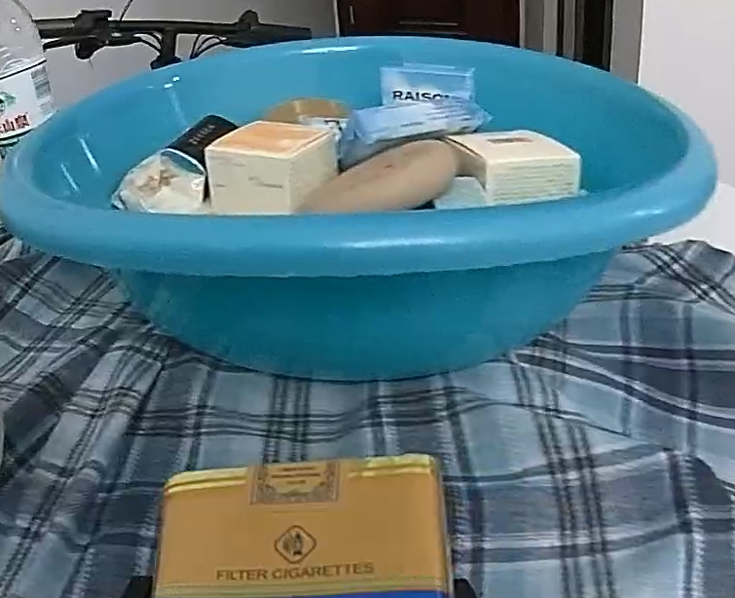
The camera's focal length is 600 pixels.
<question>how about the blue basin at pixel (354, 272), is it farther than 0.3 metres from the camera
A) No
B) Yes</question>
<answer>A)</answer>
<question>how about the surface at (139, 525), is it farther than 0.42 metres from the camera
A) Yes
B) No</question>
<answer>B)</answer>
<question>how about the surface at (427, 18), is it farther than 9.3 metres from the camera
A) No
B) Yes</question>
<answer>A)</answer>
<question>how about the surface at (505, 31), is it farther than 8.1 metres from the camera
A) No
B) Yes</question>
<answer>A)</answer>
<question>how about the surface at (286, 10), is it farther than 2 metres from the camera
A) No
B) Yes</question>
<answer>B)</answer>
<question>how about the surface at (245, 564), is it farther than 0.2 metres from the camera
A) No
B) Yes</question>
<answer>A)</answer>
